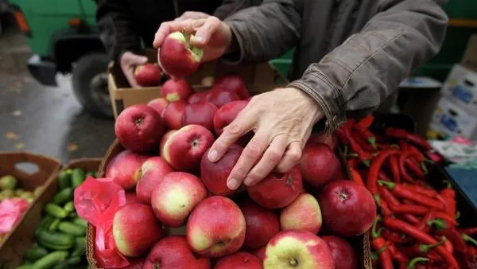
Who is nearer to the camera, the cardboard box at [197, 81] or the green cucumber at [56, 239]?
green cucumber
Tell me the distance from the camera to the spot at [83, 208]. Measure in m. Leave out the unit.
0.564
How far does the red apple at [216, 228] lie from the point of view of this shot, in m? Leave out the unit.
0.473
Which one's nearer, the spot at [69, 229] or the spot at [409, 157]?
spot at [69, 229]
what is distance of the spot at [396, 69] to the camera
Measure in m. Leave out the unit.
0.566
